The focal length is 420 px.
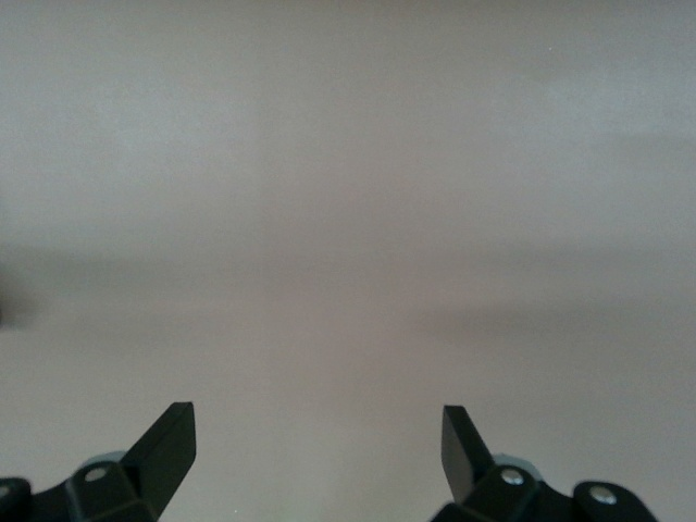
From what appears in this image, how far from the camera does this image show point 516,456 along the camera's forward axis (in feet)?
2.030

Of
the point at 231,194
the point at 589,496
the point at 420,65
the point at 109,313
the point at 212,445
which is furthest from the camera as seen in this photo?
the point at 212,445

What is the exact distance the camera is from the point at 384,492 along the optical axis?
2.090 ft

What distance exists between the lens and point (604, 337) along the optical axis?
57.5 centimetres

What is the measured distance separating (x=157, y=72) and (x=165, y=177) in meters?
0.127

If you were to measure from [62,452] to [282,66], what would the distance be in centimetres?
64.7

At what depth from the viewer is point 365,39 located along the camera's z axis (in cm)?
49.9

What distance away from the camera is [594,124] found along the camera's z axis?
0.514 meters

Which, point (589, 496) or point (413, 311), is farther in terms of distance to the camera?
point (413, 311)

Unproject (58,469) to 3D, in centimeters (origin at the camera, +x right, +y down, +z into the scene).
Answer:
(-44.9, 31.7, 64.0)

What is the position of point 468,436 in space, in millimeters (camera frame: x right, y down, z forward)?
(35, 51, 124)

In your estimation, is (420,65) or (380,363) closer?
(420,65)

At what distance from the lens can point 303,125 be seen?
522 millimetres

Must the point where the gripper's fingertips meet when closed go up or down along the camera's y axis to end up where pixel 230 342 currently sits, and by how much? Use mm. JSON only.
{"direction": "down", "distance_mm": 51}

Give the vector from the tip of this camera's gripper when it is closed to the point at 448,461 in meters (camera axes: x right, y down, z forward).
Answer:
(0.043, 0.006, -0.026)

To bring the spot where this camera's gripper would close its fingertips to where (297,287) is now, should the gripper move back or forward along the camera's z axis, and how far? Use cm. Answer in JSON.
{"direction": "forward", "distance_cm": 40.5}

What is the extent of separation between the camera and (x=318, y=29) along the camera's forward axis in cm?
49.8

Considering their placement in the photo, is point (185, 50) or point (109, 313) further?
point (109, 313)

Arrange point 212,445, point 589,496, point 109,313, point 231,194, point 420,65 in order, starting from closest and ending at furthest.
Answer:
point 589,496 → point 420,65 → point 231,194 → point 109,313 → point 212,445

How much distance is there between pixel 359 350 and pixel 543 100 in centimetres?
39.8

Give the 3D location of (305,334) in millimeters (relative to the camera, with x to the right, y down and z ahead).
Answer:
(-63, 99, 583)

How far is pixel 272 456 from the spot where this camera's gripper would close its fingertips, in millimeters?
529

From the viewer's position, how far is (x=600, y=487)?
0.314ft

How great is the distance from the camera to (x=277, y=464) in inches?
24.83

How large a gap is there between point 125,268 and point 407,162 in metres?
0.401

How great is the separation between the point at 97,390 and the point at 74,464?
0.136m

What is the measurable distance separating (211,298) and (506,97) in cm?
46.0
